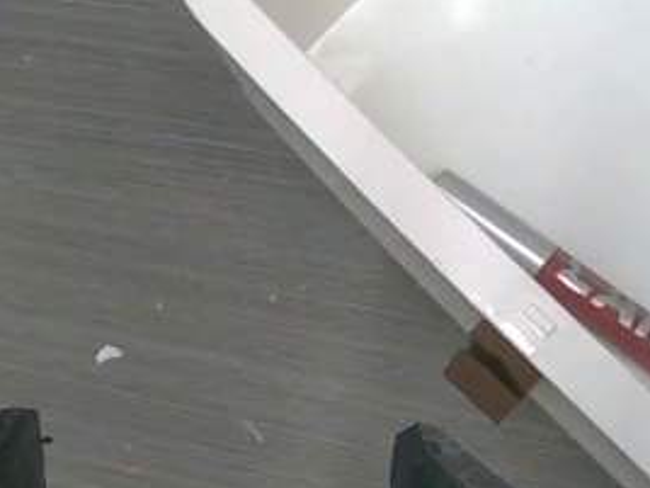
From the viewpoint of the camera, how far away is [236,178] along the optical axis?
41.2 centimetres

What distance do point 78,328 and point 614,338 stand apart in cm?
20.9

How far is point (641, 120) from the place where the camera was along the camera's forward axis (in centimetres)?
31.1

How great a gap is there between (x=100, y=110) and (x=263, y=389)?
0.133 metres

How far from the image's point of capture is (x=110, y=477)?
39.0 cm

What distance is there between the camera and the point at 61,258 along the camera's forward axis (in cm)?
41.3

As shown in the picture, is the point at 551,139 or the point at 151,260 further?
the point at 151,260

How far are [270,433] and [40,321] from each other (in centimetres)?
10.3

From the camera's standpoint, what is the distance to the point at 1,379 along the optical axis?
404mm

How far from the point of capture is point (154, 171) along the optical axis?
417 millimetres

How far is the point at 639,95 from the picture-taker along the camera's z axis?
0.312 m

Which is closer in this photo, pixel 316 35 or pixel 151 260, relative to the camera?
pixel 316 35

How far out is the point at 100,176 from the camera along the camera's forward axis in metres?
0.419

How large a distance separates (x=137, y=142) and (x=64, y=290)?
0.066 metres

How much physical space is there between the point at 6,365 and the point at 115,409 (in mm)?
49

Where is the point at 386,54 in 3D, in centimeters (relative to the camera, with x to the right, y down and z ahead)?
(1.8, -5.7, 32.5)

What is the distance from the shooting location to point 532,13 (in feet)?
1.057

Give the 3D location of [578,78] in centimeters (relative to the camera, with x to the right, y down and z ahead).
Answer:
(7.3, -4.7, 31.6)

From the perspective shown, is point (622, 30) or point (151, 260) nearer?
point (622, 30)

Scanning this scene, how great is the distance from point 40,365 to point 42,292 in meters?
0.029

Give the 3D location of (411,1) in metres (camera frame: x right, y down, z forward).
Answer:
(0.025, -0.073, 0.328)
